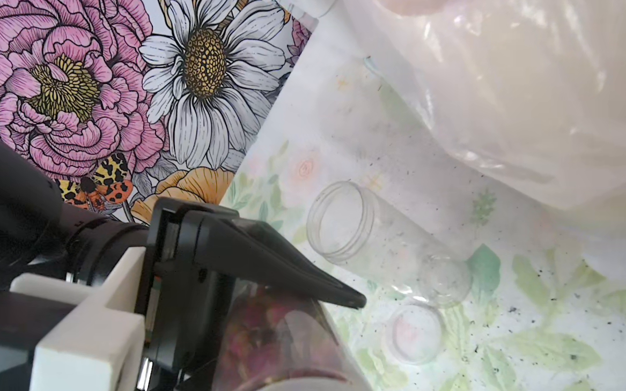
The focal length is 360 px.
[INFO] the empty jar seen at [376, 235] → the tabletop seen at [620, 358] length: 19.7 centimeters.
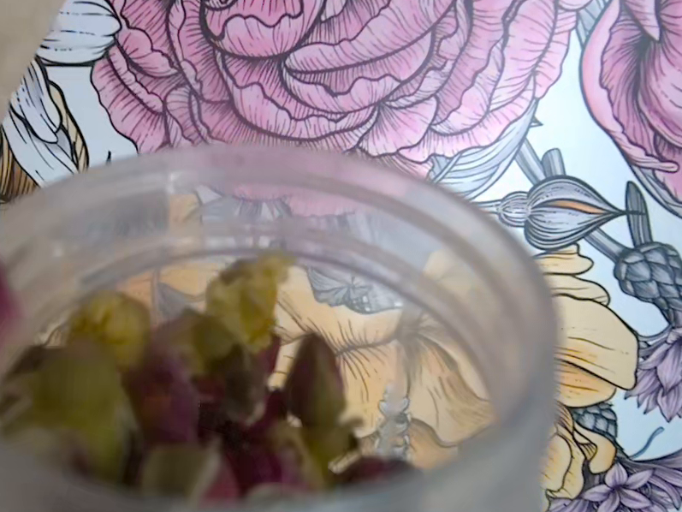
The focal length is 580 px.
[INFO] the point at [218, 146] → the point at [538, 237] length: 22.6 centimeters.
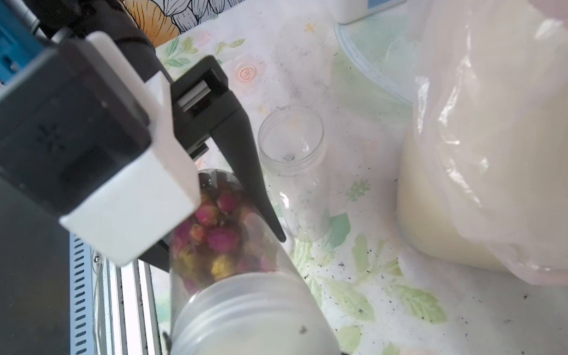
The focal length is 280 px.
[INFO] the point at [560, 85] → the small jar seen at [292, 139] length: 13.8 centimeters.
